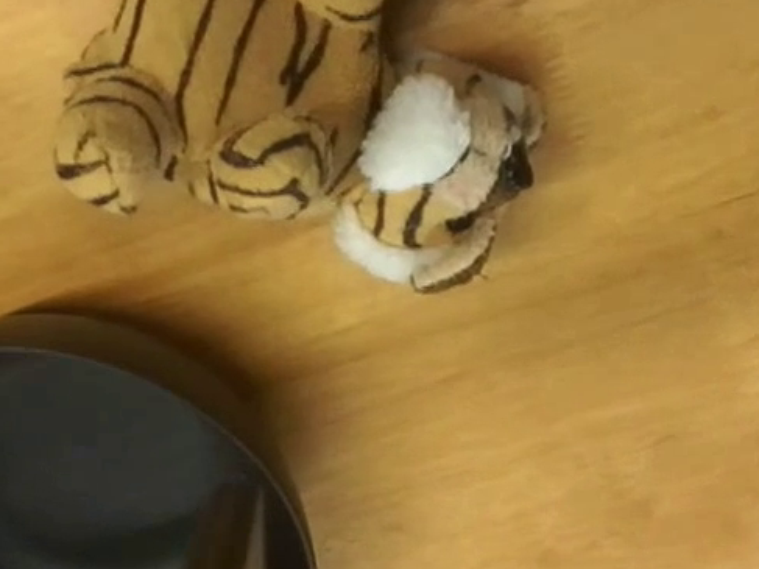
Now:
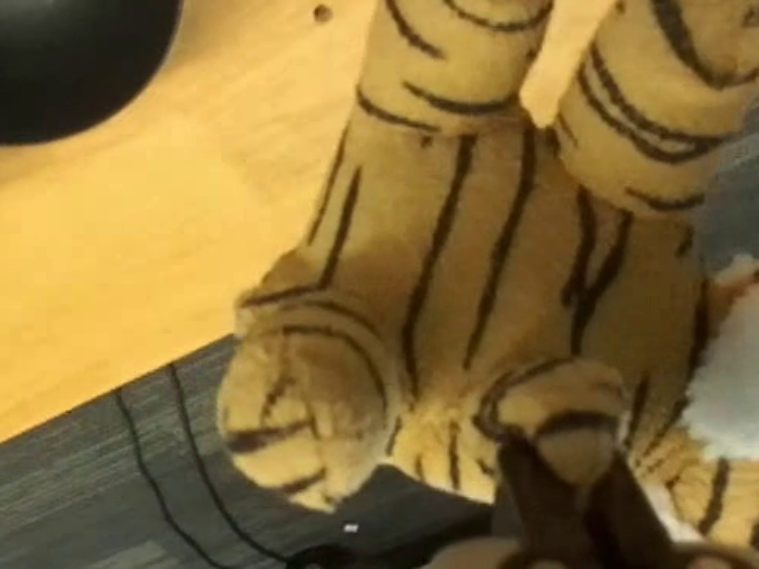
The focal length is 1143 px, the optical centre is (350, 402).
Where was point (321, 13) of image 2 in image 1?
out of view
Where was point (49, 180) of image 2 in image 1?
out of view
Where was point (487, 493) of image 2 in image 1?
moved
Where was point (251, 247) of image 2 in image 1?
out of view
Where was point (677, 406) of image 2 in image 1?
moved
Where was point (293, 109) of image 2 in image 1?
out of view
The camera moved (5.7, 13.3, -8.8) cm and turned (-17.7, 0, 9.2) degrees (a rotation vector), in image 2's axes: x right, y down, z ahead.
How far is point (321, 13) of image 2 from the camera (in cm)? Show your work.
In image 1: out of view, so can't triangulate
Estimated depth ≈ 54.9 cm
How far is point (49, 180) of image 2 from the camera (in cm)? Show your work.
In image 1: out of view, so can't triangulate
Estimated depth ≈ 60.7 cm
